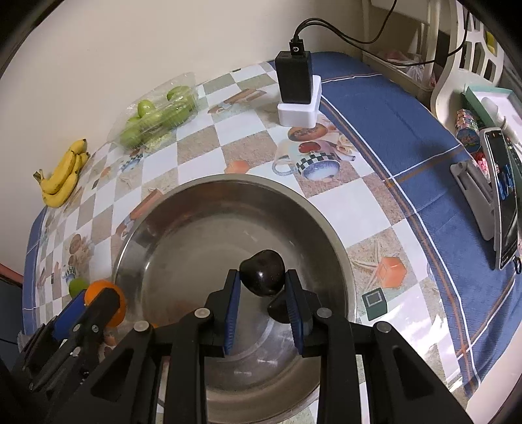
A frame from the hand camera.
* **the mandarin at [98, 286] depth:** 11 cm.
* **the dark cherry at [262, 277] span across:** 3 cm.
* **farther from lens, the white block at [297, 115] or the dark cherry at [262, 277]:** The white block.
